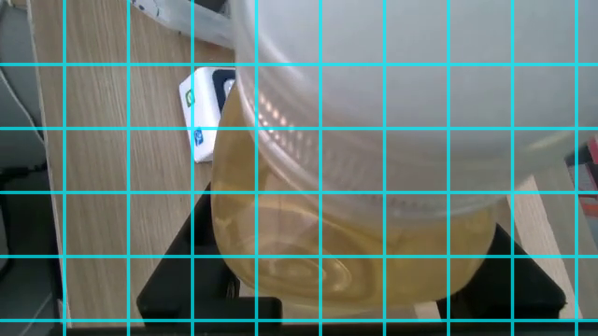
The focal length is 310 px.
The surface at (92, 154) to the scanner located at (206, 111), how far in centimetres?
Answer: 11.5
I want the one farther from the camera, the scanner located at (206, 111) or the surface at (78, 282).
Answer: scanner located at (206, 111)
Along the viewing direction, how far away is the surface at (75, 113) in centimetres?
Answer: 28.8
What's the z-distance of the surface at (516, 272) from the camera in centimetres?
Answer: 6.9
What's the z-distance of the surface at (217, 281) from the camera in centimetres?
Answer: 7.2
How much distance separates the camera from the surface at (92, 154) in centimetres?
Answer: 28.9
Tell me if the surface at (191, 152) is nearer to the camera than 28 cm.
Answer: nope
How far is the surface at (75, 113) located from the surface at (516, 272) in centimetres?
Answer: 35.0
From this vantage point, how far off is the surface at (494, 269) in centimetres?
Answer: 7.1
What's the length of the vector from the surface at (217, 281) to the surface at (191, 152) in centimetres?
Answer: 30.5
